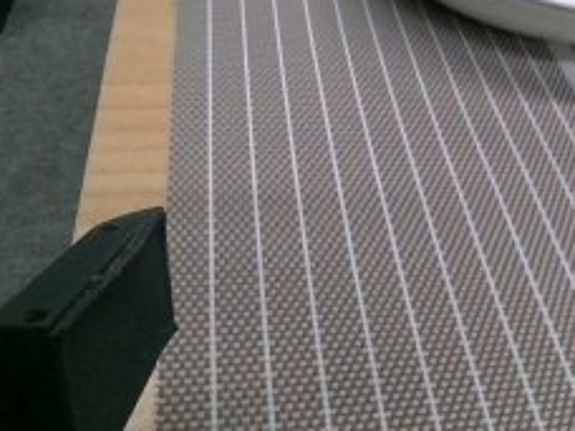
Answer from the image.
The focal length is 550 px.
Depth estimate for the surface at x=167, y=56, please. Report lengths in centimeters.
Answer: Approximately 19.6 centimetres.
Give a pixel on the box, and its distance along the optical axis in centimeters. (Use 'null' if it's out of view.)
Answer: null
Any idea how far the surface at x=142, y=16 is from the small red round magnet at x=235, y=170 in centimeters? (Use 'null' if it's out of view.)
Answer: null
